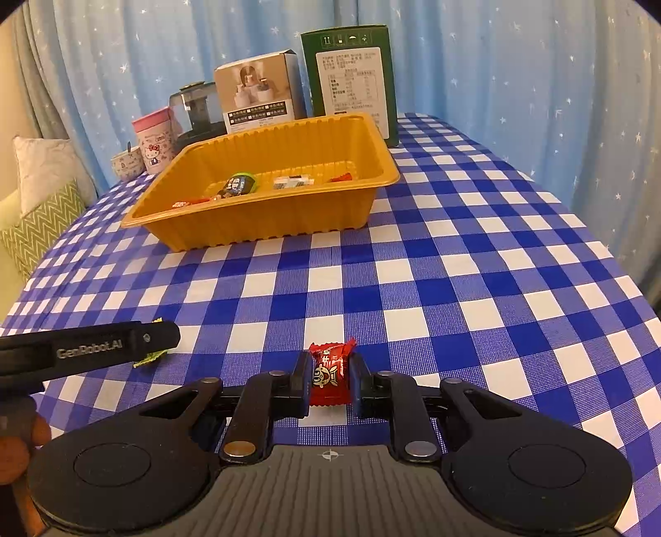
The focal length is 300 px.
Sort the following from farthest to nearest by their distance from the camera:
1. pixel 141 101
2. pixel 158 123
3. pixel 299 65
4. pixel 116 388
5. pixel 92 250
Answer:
pixel 141 101
pixel 158 123
pixel 299 65
pixel 92 250
pixel 116 388

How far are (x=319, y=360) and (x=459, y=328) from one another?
0.11 m

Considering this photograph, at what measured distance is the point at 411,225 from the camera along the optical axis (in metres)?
0.29

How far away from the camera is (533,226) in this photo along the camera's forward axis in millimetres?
266

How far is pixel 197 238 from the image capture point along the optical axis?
296mm

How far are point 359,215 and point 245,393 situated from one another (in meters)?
0.23

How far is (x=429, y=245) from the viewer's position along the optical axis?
26.4cm

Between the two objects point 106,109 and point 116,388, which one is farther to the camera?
point 106,109

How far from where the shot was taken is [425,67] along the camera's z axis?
591 millimetres

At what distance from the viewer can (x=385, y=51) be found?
0.35 meters

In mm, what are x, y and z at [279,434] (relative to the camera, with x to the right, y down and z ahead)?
(-29, 84, 158)

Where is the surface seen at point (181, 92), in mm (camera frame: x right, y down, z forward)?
(-299, -391, 481)

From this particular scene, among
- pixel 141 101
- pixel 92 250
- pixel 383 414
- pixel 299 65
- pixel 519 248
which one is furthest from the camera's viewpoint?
pixel 141 101

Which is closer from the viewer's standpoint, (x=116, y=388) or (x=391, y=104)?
(x=116, y=388)

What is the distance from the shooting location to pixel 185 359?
20.5 centimetres

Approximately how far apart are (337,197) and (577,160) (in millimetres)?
854

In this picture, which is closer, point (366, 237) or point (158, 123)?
point (366, 237)

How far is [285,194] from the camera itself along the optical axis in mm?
238

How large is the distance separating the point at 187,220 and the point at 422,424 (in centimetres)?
27.5

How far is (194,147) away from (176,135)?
283mm

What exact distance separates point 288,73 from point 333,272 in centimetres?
40.0

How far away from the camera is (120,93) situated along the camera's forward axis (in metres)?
0.74

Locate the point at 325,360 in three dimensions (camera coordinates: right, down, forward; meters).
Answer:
(-0.002, 0.034, 0.138)
